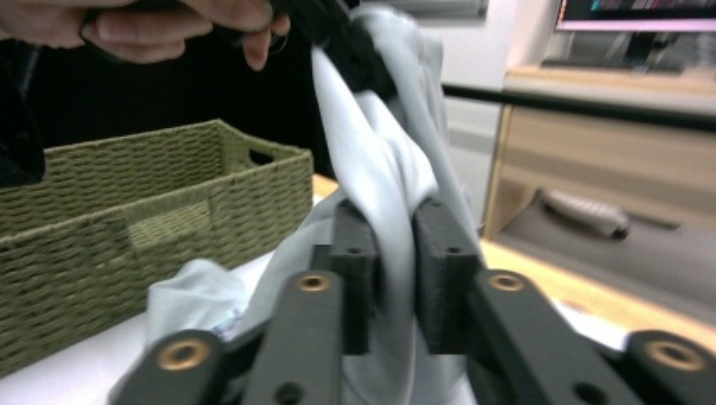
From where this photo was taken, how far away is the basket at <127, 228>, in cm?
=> 34.8
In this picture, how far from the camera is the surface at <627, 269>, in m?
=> 1.436
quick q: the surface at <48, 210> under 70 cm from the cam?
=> yes
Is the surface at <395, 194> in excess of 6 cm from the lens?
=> yes
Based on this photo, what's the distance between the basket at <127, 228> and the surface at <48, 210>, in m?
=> 0.262
